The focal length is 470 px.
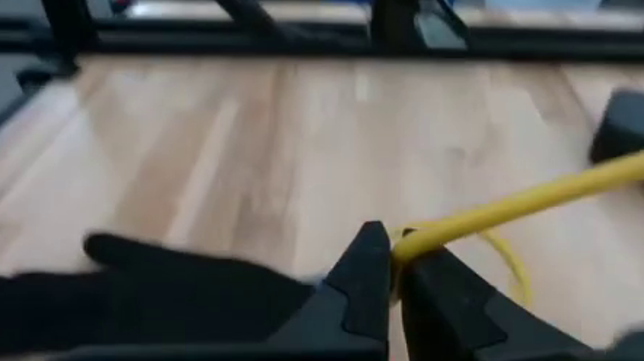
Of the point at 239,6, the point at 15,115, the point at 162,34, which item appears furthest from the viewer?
the point at 162,34

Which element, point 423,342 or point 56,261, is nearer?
point 423,342

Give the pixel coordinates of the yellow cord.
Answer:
(420,240)

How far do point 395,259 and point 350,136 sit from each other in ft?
1.058

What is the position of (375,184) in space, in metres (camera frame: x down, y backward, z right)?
(0.003, -0.358, 0.041)

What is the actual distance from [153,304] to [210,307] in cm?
3.1

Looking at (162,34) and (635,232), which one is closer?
(635,232)

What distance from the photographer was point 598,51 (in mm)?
509

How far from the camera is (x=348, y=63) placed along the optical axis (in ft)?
1.693

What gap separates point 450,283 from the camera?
76 mm

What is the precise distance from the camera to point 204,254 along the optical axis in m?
0.291

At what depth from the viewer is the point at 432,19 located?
0.528 metres

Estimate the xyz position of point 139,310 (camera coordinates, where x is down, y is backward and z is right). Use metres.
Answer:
(0.069, -0.258, -0.097)

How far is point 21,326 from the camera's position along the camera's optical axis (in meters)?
0.247

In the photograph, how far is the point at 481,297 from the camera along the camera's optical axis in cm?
7.0

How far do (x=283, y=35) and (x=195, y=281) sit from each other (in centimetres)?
33.0

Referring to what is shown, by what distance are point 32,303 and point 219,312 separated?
0.302 ft

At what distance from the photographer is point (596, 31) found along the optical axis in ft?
1.781
